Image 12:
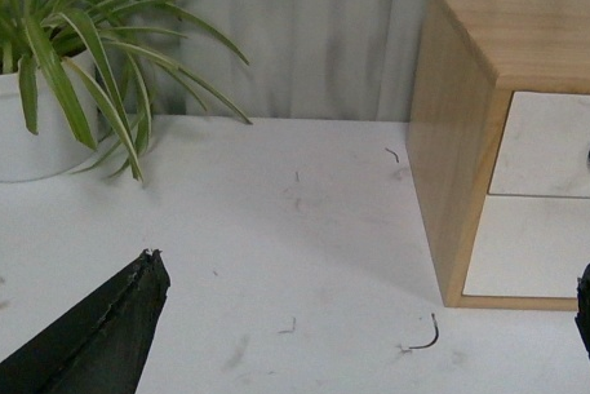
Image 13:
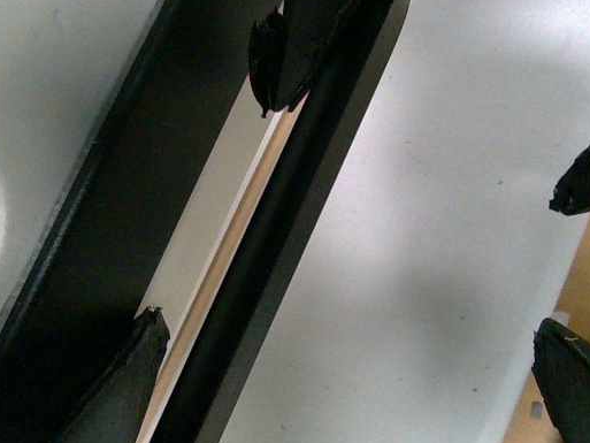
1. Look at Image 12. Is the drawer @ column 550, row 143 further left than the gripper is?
nope
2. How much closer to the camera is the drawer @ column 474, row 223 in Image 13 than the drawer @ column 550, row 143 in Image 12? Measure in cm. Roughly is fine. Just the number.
12
